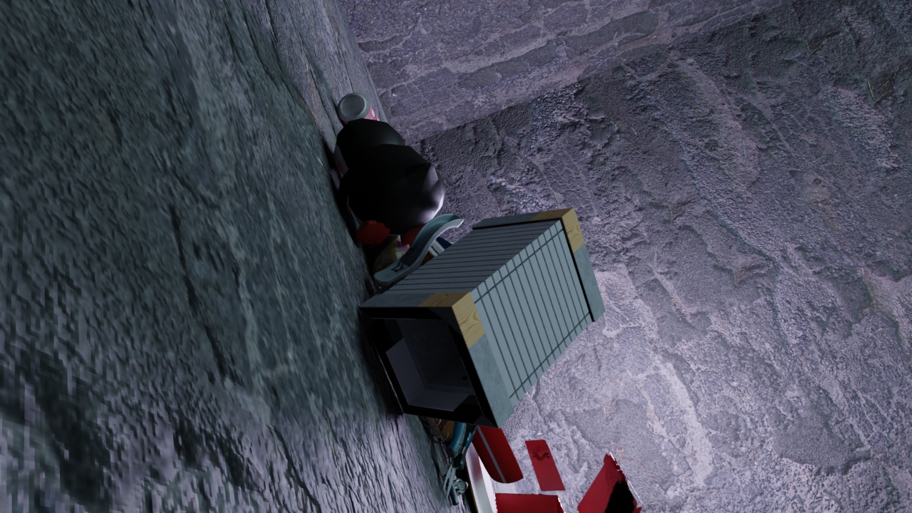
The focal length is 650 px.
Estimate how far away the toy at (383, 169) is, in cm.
90.2
